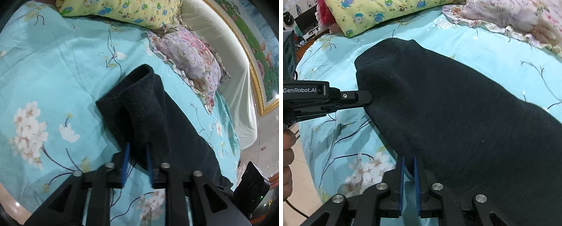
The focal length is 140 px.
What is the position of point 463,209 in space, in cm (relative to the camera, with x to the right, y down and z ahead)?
(2.4, 5.2, 6.2)

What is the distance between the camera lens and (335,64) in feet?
0.992

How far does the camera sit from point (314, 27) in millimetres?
1630

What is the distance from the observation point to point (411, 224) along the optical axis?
0.109m

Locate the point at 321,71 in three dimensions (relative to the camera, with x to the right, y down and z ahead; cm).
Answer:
(-25.9, -11.4, 29.0)

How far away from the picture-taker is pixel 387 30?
357 mm

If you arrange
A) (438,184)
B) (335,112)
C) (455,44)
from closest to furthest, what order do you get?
(438,184) → (335,112) → (455,44)

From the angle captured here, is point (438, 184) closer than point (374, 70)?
Yes

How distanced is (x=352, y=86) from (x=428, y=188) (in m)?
0.245

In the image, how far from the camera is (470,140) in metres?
0.137

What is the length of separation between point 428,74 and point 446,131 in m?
0.082

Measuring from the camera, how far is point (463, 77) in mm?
175

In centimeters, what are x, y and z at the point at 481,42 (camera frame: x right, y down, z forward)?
(13.4, -15.7, 26.7)

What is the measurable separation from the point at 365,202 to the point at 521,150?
15.0 centimetres

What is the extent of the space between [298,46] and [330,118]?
2.607m

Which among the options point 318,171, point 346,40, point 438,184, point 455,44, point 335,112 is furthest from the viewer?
point 346,40

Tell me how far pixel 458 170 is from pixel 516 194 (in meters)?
0.070

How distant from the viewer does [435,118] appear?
0.509 feet

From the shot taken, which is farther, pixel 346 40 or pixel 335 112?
pixel 346 40

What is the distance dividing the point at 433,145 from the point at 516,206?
0.367 ft

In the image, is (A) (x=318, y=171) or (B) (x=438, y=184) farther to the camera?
(A) (x=318, y=171)

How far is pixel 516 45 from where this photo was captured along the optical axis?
24.4 centimetres

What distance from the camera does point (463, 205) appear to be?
6.5 cm
